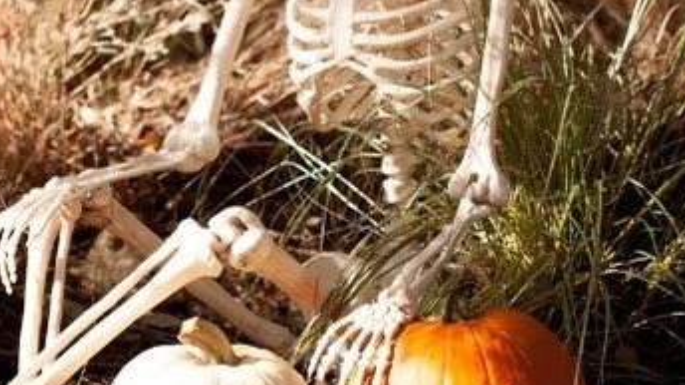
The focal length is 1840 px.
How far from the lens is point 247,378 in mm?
2996

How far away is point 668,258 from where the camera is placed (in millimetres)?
3438

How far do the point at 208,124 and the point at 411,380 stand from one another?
762 millimetres

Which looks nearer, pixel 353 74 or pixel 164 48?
pixel 353 74

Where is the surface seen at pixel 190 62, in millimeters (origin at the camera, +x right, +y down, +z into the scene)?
(-455, -387, 5468)

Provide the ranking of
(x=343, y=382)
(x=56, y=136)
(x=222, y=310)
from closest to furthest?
(x=343, y=382), (x=222, y=310), (x=56, y=136)

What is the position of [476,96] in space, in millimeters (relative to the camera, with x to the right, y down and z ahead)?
(245, -175, 3365)

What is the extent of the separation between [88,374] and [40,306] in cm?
88

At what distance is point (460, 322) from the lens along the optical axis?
309 centimetres

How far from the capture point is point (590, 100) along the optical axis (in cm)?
351

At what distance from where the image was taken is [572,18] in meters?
4.75

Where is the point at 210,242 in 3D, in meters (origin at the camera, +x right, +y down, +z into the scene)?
(-0.23, 0.09, 3.25)

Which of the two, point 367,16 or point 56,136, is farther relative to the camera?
point 56,136

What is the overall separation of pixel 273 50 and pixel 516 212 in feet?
6.04

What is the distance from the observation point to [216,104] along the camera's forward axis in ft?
11.6

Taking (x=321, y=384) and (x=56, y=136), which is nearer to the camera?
(x=321, y=384)

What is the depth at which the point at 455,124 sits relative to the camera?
139 inches

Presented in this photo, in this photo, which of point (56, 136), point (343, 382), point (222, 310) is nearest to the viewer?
point (343, 382)

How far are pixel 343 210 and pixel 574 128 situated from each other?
4.61 feet

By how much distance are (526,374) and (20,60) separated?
2081 mm

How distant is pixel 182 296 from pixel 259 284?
0.65 feet

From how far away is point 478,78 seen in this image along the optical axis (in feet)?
11.0

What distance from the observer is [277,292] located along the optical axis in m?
4.57
